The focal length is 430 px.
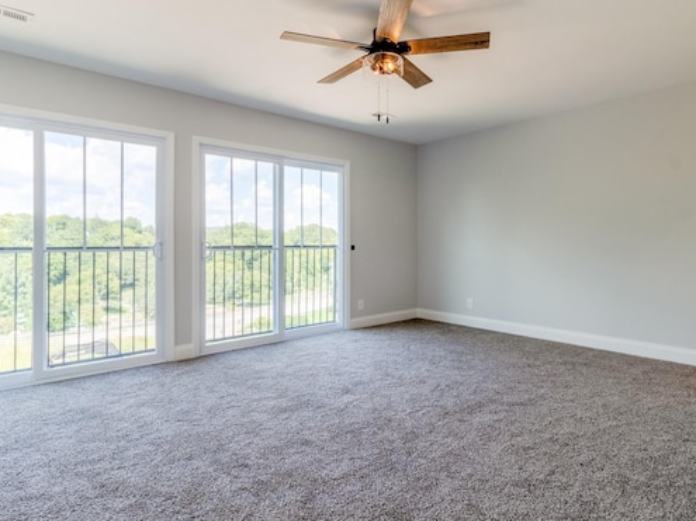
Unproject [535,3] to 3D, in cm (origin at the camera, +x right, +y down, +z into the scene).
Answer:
(111, -153, 253)

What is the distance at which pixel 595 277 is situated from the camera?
445 centimetres

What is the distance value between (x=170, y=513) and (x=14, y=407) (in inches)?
73.9

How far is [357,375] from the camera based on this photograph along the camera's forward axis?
358cm

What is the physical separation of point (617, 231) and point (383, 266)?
8.92 ft

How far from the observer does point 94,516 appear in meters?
1.73

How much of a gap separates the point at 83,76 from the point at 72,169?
77 centimetres

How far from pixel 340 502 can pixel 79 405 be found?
6.92ft

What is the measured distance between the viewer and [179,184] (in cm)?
405

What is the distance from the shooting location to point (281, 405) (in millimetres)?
2927

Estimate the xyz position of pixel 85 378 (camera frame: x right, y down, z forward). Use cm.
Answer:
(-215, 96, 351)

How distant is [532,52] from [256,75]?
7.21 feet

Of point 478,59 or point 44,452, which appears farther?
point 478,59

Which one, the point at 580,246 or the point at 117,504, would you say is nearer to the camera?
the point at 117,504

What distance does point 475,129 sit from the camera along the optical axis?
5341mm

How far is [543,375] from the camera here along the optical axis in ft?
11.6

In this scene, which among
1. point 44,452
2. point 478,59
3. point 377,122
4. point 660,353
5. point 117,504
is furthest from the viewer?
point 377,122

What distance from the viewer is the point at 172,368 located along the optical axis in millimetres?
3784

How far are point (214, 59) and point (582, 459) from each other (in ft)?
11.8

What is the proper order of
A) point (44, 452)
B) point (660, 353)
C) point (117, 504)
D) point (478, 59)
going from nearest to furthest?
point (117, 504) < point (44, 452) < point (478, 59) < point (660, 353)

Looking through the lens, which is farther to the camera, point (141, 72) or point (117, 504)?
point (141, 72)

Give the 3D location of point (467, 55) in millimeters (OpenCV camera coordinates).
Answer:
(899, -1546, 3205)

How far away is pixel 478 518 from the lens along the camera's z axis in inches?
67.3
